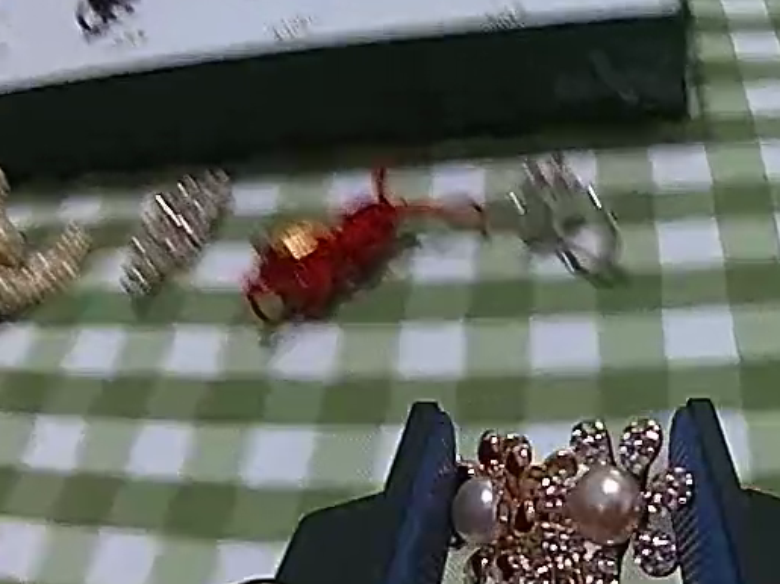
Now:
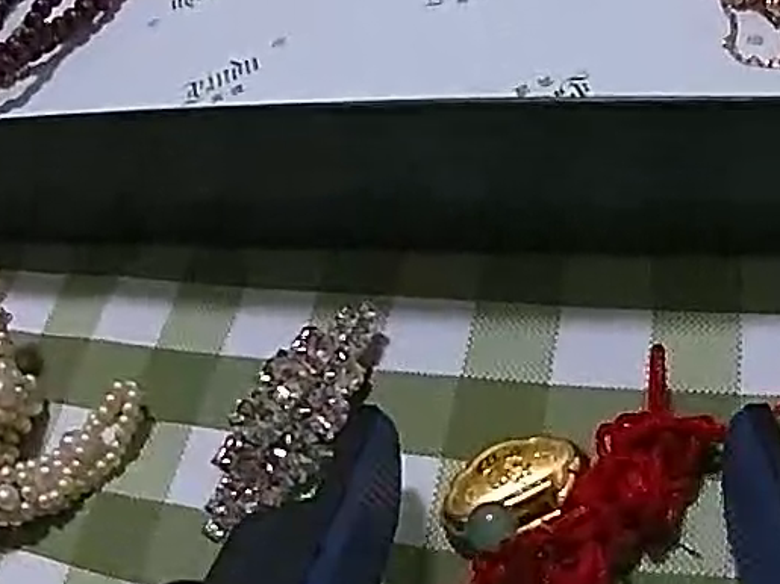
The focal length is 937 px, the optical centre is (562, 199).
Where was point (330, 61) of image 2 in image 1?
hidden
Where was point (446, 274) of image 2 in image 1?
[268, 162]
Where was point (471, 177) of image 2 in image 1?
[278, 96]
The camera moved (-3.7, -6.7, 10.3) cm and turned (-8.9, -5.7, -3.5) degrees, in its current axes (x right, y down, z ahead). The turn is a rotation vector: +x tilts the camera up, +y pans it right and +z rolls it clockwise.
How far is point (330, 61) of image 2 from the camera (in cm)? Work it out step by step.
Same point in image 1: hidden, so can't triangulate
Depth by eye ≈ 20.1 cm
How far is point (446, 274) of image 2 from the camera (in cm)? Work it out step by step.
Same point in image 1: (268, 162)
Lens distortion: too large to triangulate
Depth by eye ≈ 15.9 cm
